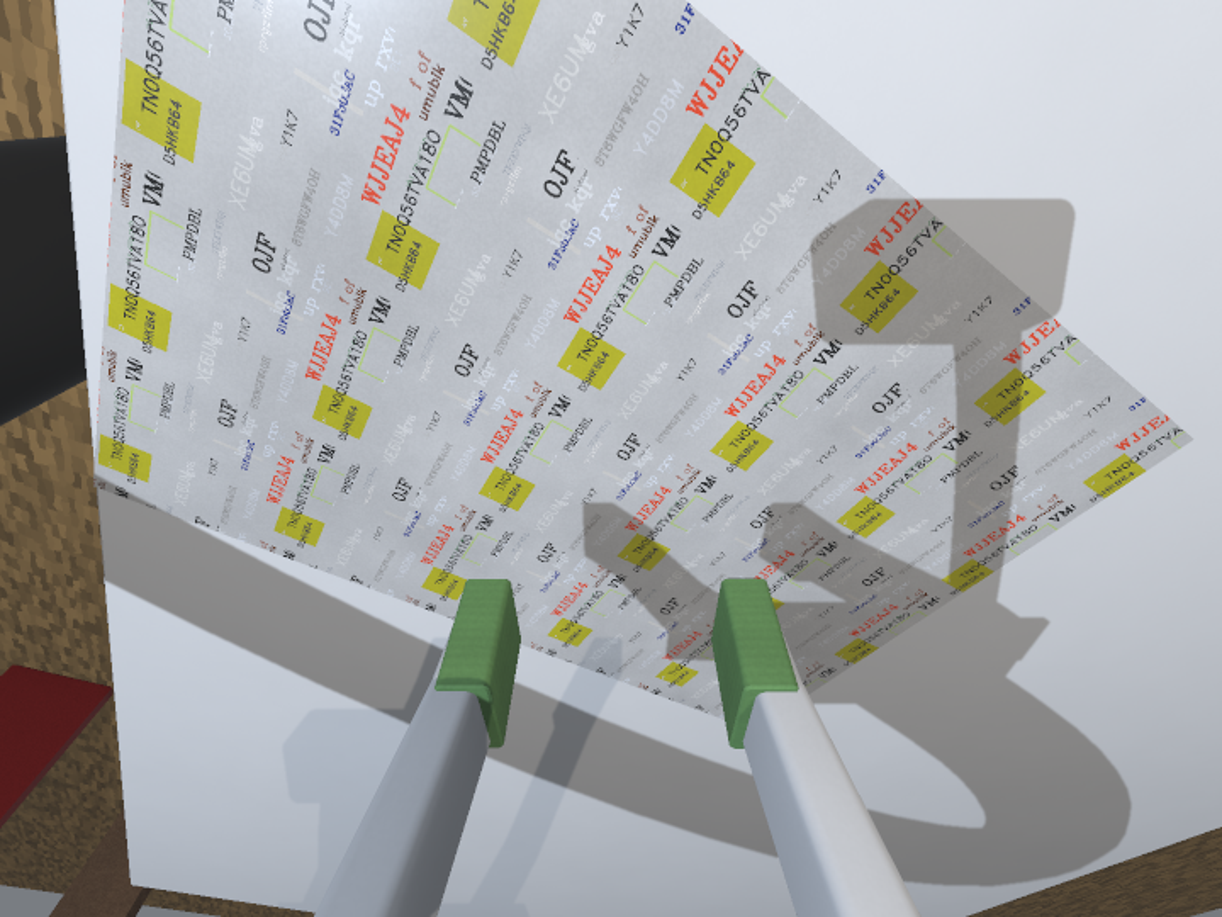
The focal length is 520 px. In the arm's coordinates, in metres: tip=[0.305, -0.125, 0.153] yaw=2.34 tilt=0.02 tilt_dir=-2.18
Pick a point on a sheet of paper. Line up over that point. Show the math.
Sheet of paper: at (571, 331)
Spot straight below the gripper: (616, 484)
Offset right in the picture ≈ -0.013 m
Offset up in the picture ≈ 0.054 m
Picture right, in the arm's axes = (cos(yaw), sin(yaw)) = (cos(2.34), sin(2.34)) = (-0.696, 0.718)
Picture up, in the arm's axes = (-sin(yaw), cos(yaw)) = (-0.718, -0.696)
Move = offset right × picture right + offset up × picture up = -0.013 × (-0.696, 0.718) + 0.054 × (-0.718, -0.696) = (-0.030, -0.047) m
New position = tip + move = (0.305, -0.125) + (-0.030, -0.047) = (0.275, -0.172) m
Length of the move = √((-0.030)² + (-0.047)²) = 0.056 m
Lined up to begin with (within 0.02 m)? 0.056 ≥ 0.02, so no
